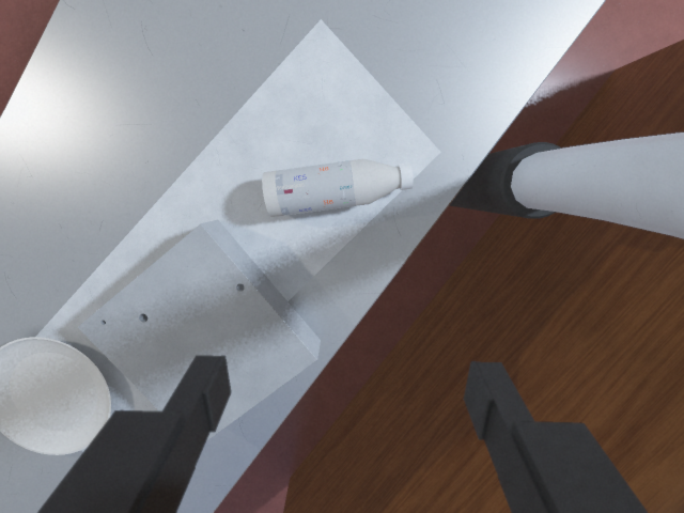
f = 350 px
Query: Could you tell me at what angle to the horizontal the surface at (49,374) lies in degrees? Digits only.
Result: 0
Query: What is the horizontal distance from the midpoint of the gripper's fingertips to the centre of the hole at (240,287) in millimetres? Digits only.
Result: 130
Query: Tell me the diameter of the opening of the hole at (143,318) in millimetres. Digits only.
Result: 11
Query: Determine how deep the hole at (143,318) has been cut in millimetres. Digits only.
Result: 13
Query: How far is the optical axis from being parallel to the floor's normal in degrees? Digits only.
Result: 11
